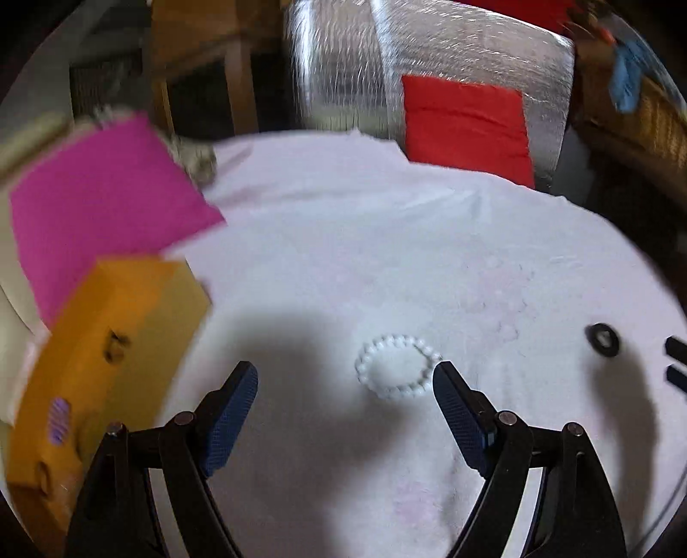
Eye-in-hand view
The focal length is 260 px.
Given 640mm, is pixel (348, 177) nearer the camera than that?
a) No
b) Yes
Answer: b
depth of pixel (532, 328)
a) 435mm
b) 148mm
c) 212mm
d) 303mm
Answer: c
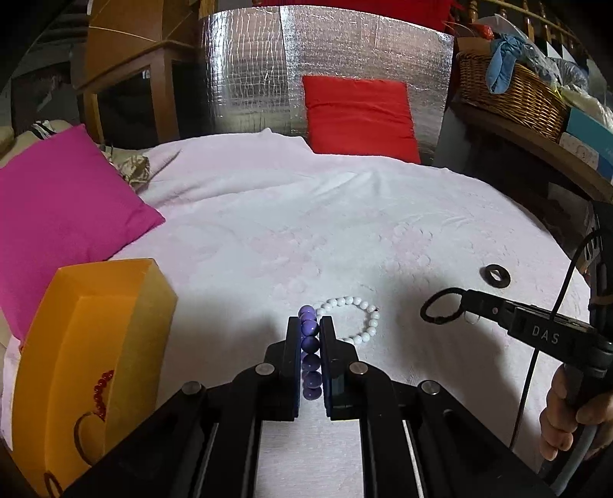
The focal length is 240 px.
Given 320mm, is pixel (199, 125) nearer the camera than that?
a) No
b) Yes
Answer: a
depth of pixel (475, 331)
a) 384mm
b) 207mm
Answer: b
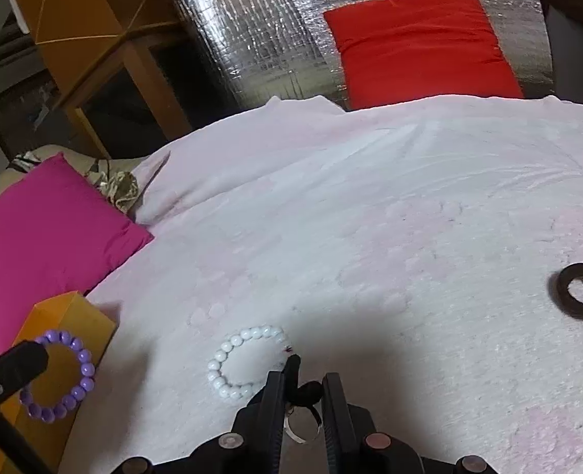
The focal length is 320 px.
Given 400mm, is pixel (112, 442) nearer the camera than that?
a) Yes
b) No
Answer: a
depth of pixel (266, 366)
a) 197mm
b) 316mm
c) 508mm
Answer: a
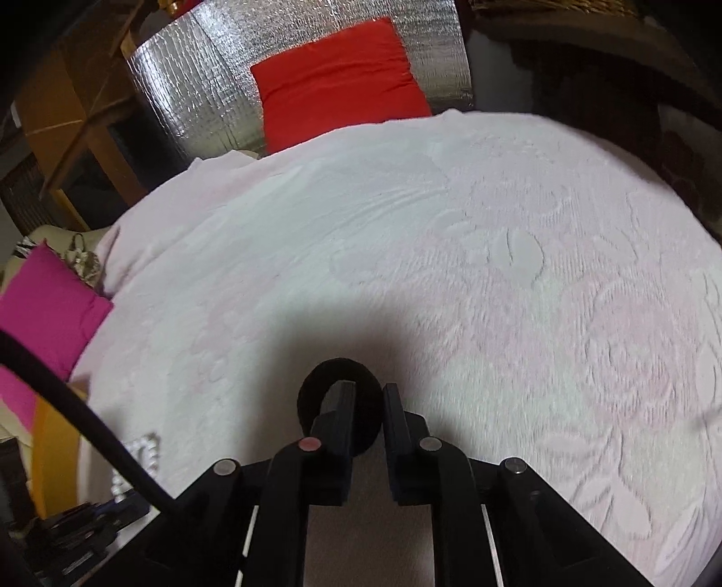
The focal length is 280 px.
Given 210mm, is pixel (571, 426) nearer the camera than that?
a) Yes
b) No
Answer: a
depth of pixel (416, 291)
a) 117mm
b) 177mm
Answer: b
